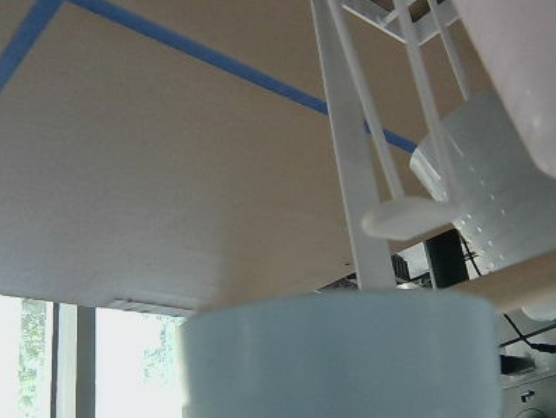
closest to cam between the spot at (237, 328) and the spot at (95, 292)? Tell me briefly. The spot at (237, 328) is nearer.
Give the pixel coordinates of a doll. I don't see the doll anywhere in the frame.
